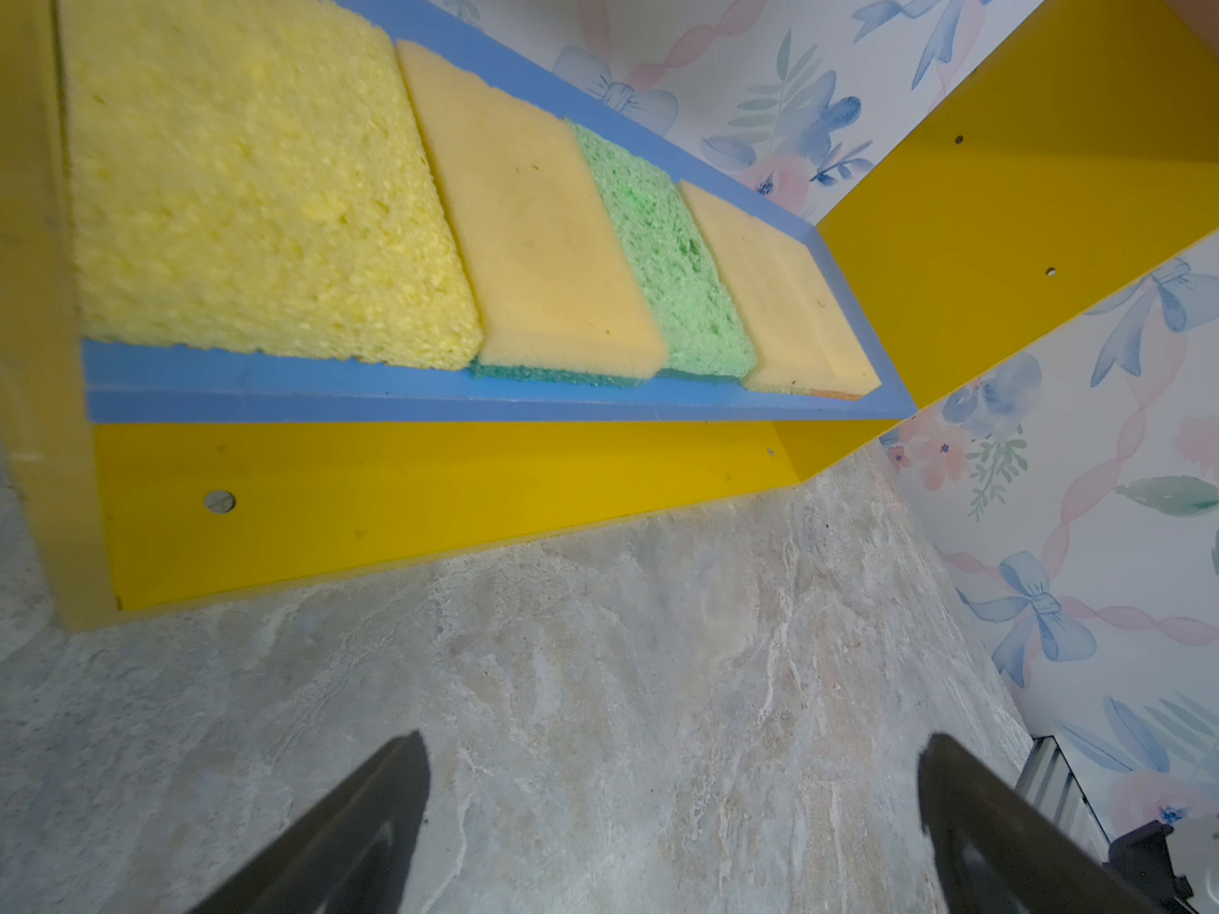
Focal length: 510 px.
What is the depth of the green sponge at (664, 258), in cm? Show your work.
Physical span ≈ 11.8 cm
Edges: (614, 144), (717, 376)
Span in pixels = √((717 − 614)² + (376 − 144)²) = 254 px
Depth = focal length × physical span / span in pixels = 510 × 11.8 / 254 = 23.7 cm
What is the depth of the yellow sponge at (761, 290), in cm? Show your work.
Physical span ≈ 12.6 cm
Edges: (709, 194), (818, 395)
Span in pixels = √((818 − 709)² + (395 − 194)²) = 229 px
Depth = focal length × physical span / span in pixels = 510 × 12.6 / 229 = 28.1 cm
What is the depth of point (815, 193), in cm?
73.8
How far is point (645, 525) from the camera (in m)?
0.379
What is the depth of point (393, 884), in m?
0.083
